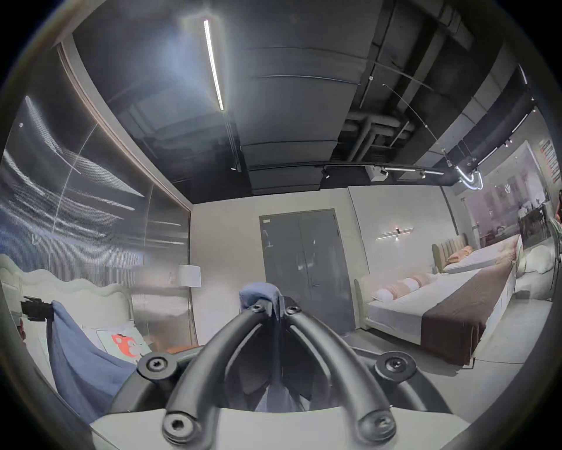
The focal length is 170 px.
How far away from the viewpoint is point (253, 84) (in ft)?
3.770

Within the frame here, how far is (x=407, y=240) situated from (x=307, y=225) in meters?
2.318

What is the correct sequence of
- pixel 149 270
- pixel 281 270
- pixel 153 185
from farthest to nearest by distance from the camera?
pixel 281 270
pixel 153 185
pixel 149 270

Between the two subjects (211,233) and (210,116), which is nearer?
(210,116)

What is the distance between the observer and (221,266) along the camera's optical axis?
2.724 meters

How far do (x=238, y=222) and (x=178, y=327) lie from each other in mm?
2079

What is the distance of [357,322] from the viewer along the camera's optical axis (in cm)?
247.4

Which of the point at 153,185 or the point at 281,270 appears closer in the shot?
the point at 153,185

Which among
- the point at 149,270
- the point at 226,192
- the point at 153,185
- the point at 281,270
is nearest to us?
the point at 149,270

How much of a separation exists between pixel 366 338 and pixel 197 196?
403.6 cm

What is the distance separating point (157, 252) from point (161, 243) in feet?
0.501

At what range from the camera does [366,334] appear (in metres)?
2.090

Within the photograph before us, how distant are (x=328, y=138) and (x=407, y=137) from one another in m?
2.531

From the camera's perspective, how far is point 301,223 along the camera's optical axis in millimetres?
3036

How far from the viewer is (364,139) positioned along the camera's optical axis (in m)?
2.898

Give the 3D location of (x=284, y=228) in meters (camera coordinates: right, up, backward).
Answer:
(0.056, -0.055, -2.992)

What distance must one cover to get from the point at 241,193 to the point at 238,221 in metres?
0.592

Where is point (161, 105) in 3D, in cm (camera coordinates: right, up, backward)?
(-145.4, 146.2, -131.2)

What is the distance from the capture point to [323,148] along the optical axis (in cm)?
215.2

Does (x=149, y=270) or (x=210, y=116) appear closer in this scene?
(x=149, y=270)

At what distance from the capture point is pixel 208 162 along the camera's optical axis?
3.320 meters

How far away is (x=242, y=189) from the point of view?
322.3 centimetres

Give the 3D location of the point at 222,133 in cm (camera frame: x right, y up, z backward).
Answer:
(-99.9, 157.9, -244.7)
